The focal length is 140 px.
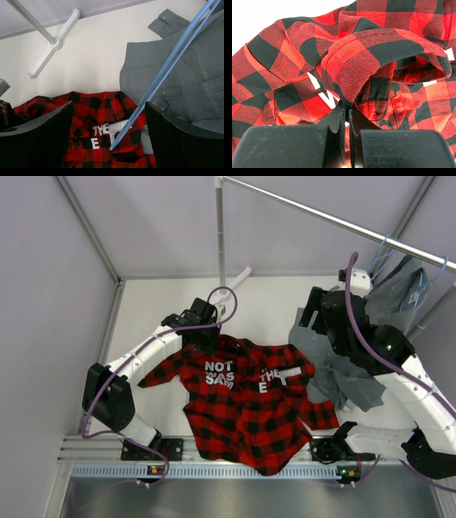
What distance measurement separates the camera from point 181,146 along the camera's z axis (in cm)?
7.1

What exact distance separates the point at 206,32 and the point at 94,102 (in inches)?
14.34

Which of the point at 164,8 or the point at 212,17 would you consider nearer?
the point at 212,17

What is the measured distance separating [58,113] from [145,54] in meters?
0.476

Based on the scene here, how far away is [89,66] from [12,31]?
1.600ft

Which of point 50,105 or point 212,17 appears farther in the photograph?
point 50,105

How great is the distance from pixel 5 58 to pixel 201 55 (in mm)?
811

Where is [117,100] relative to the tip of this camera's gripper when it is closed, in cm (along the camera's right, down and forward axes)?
(2.1, 2.9, 29.6)

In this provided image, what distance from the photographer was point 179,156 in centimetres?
7.3

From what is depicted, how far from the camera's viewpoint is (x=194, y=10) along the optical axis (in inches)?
21.35

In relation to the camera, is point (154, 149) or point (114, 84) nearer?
point (154, 149)

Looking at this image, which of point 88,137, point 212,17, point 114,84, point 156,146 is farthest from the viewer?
point 114,84

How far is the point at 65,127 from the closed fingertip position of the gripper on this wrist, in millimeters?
50

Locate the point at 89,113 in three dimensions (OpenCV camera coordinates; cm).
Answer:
(-7.4, 9.3, 46.0)

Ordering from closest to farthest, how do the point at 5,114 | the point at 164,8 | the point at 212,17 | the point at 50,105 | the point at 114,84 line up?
the point at 212,17 → the point at 5,114 → the point at 50,105 → the point at 114,84 → the point at 164,8

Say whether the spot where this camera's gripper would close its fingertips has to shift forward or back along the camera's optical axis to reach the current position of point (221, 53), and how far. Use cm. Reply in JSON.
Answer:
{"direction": "forward", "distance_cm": 14.1}

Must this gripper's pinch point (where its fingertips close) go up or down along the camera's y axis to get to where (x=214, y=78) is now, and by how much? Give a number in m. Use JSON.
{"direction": "up", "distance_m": 0.034}

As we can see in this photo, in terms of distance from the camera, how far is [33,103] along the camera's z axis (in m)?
0.410

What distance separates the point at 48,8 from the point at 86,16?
170 mm

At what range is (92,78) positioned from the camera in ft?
1.789

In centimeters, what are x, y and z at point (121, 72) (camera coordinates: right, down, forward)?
(3.7, -4.8, 52.7)

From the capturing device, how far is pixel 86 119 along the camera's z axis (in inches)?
17.81

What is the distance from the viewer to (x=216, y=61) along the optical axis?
1.005ft

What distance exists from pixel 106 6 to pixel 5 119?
587 mm

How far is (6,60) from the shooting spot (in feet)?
2.151

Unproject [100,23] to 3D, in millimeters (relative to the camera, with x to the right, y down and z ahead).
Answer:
(-52, -277, 611)

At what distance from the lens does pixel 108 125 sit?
17.55 inches
